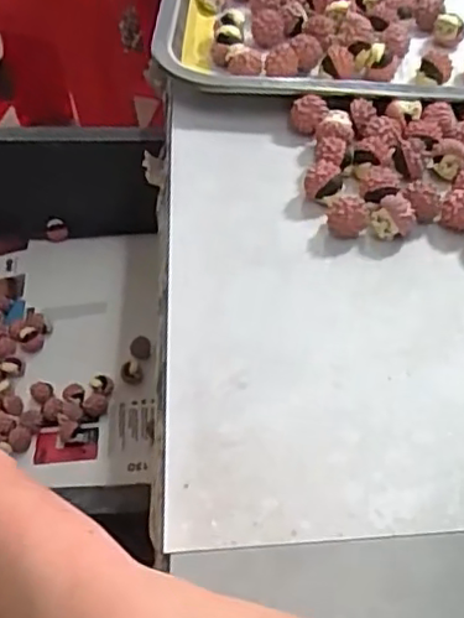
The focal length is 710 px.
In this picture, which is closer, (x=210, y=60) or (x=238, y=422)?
(x=238, y=422)

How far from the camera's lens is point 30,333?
69.6cm

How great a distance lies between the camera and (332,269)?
1.112 feet

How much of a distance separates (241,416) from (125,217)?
51.8cm

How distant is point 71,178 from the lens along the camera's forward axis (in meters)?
0.75

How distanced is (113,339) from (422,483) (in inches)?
19.01

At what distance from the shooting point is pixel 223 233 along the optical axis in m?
0.35

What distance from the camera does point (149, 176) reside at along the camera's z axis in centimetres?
41.3

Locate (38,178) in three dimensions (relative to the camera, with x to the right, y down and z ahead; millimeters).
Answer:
(-191, -128, 757)

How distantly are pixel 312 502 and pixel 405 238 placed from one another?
0.15 meters

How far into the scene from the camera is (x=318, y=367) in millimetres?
301

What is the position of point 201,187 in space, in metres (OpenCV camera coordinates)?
(-0.015, -0.061, 0.376)

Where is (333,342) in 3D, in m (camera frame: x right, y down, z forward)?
(0.045, 0.015, 0.309)

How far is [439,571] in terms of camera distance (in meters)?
0.24

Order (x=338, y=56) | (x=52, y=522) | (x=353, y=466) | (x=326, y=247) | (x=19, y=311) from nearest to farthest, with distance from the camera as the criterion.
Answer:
(x=52, y=522) < (x=353, y=466) < (x=326, y=247) < (x=338, y=56) < (x=19, y=311)

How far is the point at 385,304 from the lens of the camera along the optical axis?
1.060 feet

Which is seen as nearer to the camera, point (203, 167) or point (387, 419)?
point (387, 419)

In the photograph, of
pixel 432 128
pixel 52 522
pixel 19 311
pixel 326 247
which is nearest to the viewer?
pixel 52 522

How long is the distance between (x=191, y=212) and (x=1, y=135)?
0.43m

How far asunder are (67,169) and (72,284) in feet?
0.38

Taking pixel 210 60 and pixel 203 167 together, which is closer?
pixel 203 167

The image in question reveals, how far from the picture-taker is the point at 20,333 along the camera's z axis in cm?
69.9

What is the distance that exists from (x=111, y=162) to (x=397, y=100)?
391 millimetres
